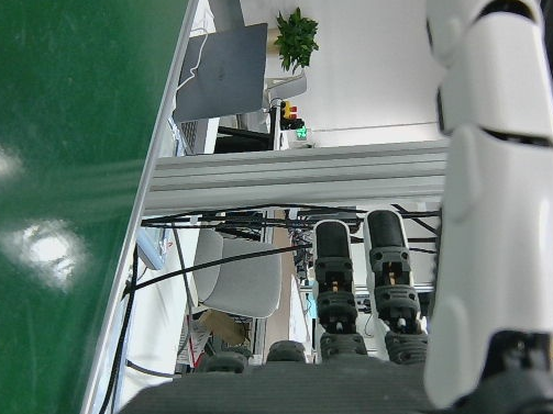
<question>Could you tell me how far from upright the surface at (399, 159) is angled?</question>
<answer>1 degree</answer>
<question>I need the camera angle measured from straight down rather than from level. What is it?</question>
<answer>83 degrees</answer>
